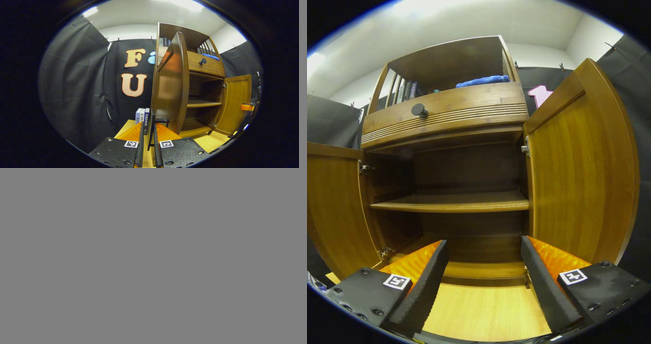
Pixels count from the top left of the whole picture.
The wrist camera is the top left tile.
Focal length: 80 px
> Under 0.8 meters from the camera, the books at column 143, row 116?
yep
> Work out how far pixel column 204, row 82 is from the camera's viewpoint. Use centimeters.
Approximately 65.1 centimeters.
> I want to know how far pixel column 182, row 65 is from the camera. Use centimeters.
Its depth is about 12.0 centimeters.
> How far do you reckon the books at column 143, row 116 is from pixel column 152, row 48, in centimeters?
Just about 94.9 centimeters.
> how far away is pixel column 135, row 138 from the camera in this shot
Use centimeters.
It's 7.5 centimeters away.
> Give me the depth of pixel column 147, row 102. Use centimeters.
Looks like 89.1 centimeters.
